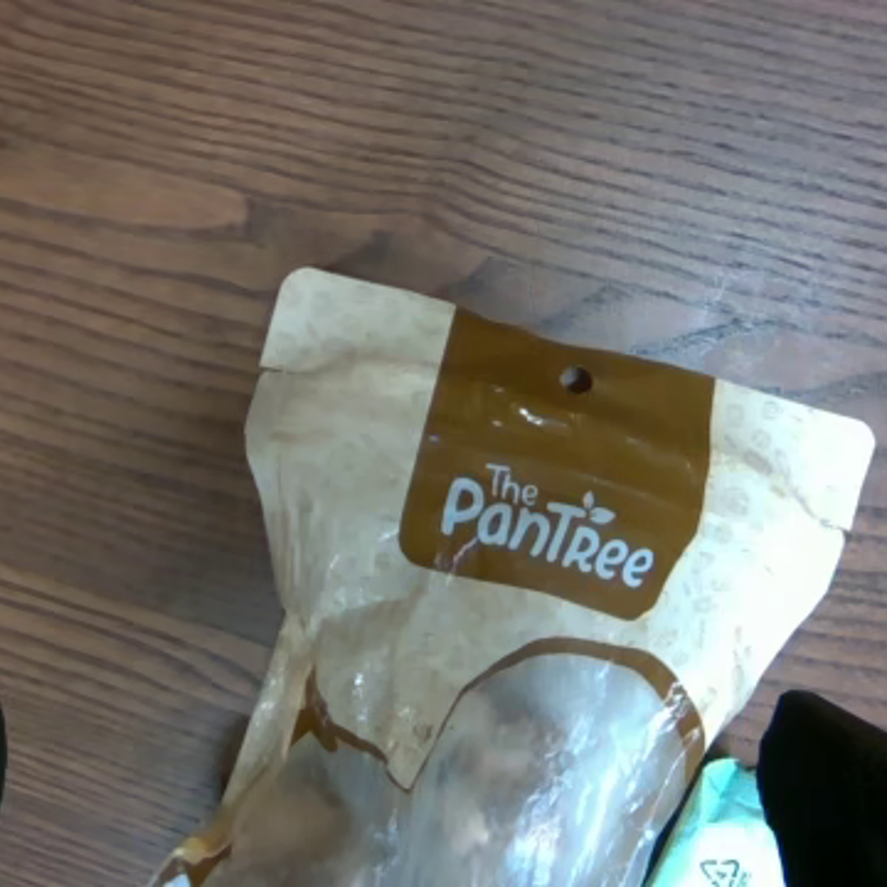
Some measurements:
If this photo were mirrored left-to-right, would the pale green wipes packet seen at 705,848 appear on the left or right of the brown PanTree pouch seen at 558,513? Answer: left
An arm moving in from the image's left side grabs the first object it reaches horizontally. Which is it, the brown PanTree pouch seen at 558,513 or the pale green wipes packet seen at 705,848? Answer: the brown PanTree pouch
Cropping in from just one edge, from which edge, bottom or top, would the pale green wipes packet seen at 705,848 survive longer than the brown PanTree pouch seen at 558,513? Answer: top
